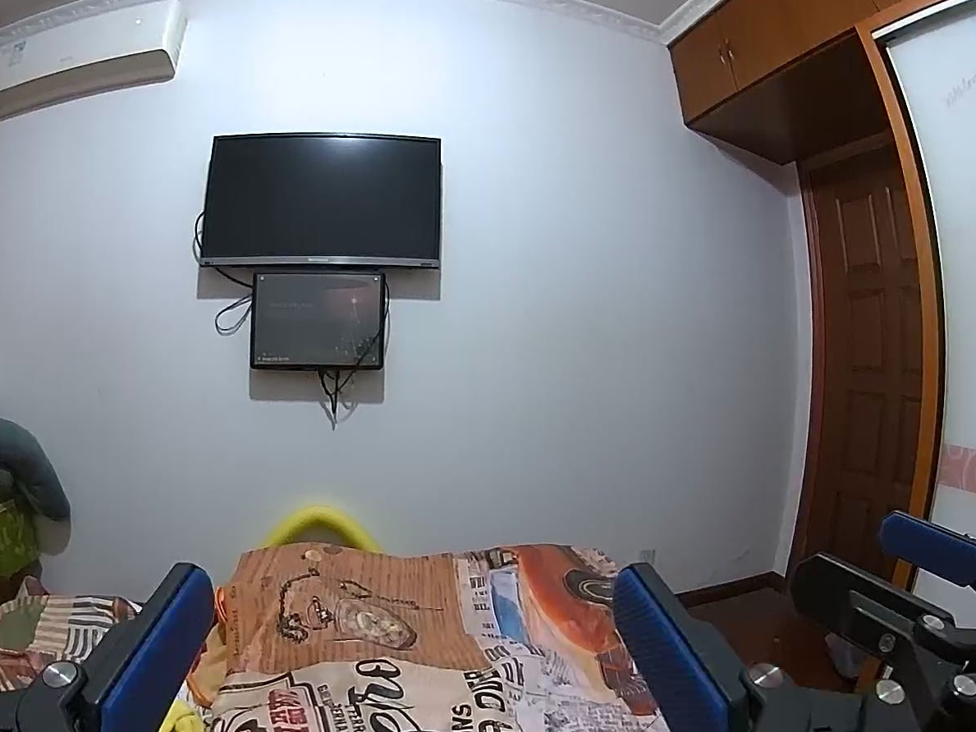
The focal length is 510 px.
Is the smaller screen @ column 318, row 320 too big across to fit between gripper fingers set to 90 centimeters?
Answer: No.
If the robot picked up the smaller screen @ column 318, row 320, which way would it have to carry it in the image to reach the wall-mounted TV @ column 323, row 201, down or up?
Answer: Up.
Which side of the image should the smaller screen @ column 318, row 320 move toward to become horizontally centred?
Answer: Right.
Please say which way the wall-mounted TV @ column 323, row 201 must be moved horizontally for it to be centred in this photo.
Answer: Right.
